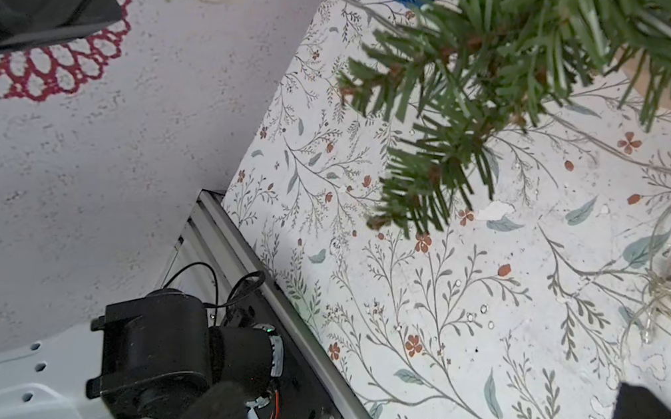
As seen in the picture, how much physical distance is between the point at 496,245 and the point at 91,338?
1.044 feet

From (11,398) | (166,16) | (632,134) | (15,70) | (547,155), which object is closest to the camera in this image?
(632,134)

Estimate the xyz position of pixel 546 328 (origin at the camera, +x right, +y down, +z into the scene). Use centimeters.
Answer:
(14.1, 7.5, 28.3)

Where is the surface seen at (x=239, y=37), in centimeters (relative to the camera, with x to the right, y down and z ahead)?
(-13.1, -23.3, 66.6)

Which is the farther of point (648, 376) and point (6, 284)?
point (6, 284)

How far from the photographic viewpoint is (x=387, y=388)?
0.377 metres

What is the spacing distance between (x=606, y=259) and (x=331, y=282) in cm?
26.8

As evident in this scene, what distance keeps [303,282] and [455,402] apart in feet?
0.700

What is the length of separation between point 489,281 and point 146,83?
52.0 cm

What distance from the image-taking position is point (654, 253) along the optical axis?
0.784ft

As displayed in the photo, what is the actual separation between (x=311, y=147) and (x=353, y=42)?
129 mm

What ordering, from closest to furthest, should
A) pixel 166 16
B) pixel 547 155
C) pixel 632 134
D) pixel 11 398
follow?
pixel 632 134 < pixel 547 155 < pixel 11 398 < pixel 166 16

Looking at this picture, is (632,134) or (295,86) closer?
(632,134)

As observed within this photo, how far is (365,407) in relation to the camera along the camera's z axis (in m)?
0.391

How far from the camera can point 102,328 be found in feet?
1.339

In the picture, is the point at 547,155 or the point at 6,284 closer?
the point at 547,155

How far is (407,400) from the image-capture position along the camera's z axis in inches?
14.13

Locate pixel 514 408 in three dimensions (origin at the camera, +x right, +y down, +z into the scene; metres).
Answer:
(0.119, 0.123, 0.290)

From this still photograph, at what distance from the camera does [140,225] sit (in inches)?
28.42

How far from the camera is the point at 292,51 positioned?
70.9 centimetres

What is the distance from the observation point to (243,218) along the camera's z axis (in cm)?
62.4

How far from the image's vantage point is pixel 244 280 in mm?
559

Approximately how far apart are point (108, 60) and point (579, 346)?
0.605 m
